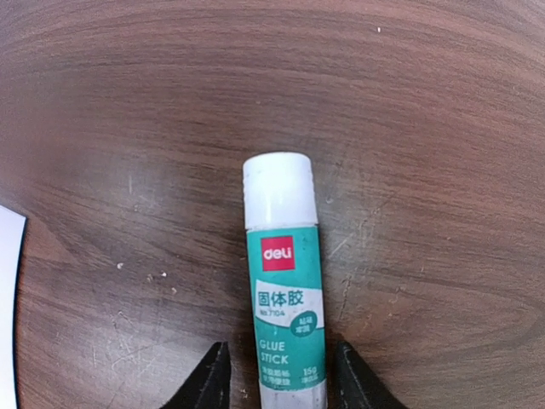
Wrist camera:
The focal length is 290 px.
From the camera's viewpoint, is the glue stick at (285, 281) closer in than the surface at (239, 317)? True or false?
true
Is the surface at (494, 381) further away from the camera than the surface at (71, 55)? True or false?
false
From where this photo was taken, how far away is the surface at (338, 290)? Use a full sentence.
The z-distance from the camera to the surface at (338, 290) is 4.0 inches.
